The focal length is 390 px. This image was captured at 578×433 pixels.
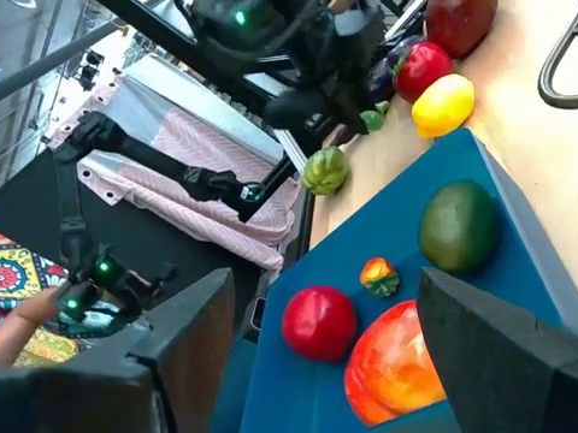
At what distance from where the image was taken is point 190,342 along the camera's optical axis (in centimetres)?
6.8

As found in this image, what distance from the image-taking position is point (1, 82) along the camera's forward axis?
253.8 centimetres

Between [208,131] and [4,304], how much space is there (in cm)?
184.4

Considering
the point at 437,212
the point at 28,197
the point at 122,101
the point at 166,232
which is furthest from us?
the point at 122,101

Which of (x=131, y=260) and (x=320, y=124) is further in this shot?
(x=131, y=260)

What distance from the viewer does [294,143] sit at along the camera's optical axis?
73.6cm

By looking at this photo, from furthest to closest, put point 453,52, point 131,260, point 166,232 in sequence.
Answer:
point 166,232 → point 131,260 → point 453,52

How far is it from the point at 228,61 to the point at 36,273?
146.3 centimetres

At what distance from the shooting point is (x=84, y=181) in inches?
79.11

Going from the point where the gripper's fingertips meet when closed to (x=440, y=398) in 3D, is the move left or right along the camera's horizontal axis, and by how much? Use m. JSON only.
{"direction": "right", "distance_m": 0.058}

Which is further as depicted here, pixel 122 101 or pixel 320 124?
pixel 122 101

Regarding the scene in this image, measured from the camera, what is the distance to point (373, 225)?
331mm

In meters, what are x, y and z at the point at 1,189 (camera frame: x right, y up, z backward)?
(-1.202, 0.113, -1.638)

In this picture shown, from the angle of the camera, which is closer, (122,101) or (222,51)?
(222,51)

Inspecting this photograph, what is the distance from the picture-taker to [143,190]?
2.11 meters

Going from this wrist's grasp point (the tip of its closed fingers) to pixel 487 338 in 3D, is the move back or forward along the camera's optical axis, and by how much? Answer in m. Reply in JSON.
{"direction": "back", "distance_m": 0.033}

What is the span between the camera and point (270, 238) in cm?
250.7

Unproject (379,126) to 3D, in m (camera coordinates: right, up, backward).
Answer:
(0.122, 0.120, -0.521)

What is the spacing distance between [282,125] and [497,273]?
0.28 metres

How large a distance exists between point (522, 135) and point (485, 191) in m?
0.09

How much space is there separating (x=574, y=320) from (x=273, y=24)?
1.108 feet

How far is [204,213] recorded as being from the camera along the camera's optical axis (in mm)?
2223

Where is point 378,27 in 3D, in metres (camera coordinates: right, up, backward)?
(0.094, 0.198, -0.405)

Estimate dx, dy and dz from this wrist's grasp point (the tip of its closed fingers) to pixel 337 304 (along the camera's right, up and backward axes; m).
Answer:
(0.029, -0.056, -0.218)

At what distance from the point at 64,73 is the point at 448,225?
13.837ft

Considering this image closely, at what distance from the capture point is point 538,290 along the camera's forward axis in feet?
0.75

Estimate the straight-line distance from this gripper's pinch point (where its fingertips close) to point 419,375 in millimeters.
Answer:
108
